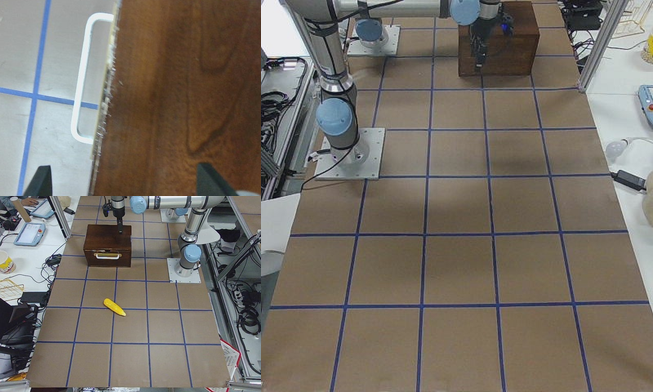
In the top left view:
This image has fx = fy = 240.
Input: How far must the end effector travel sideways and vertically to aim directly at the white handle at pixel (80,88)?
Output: Left by 6.0 cm; up by 1.5 cm
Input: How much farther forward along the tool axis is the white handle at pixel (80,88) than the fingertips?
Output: 30.4 cm
